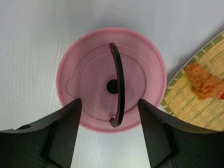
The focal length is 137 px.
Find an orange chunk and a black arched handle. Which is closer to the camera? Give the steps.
Orange chunk: at (204, 82), depth ≈ 20.1 cm
Black arched handle: at (119, 87), depth ≈ 13.0 cm
Compare the depths: 13.0 < 20.1
Answer: black arched handle
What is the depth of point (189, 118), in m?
0.25
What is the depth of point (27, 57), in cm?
20.1
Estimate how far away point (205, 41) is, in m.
0.22
